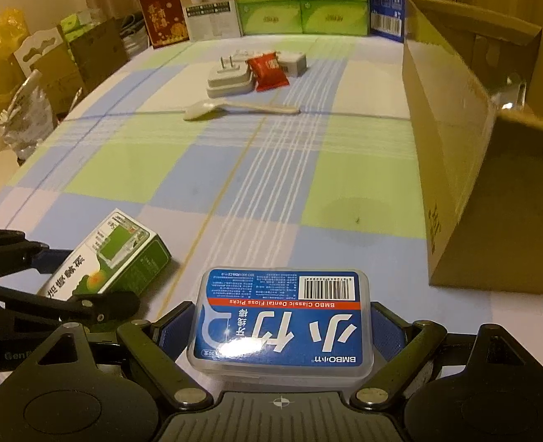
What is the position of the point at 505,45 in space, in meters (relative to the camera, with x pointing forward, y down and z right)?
(0.278, -0.240, 0.309)

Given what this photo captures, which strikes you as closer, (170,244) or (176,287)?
(176,287)

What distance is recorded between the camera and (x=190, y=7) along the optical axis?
0.55 m

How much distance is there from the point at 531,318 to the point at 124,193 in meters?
0.37

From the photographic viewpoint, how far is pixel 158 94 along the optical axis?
0.45m

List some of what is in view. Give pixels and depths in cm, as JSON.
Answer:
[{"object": "open cardboard box", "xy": [509, 160], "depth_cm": 10.3}, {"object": "blue label", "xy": [281, 318], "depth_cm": 11.9}]

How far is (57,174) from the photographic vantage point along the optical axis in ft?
1.14

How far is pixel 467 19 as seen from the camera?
27.6 centimetres

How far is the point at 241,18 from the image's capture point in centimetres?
55.2

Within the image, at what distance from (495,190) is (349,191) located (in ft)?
0.47

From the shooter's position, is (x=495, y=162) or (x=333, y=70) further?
(x=333, y=70)

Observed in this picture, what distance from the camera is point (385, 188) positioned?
0.25 m

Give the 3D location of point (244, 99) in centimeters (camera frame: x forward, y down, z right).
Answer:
(38.4, -15.7, -3.5)

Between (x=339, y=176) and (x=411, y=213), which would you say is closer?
(x=411, y=213)

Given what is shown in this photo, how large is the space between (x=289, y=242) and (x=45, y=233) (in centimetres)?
26.2

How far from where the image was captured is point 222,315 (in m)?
0.12

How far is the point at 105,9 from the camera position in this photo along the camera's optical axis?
54.36 inches

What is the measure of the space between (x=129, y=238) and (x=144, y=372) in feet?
0.51
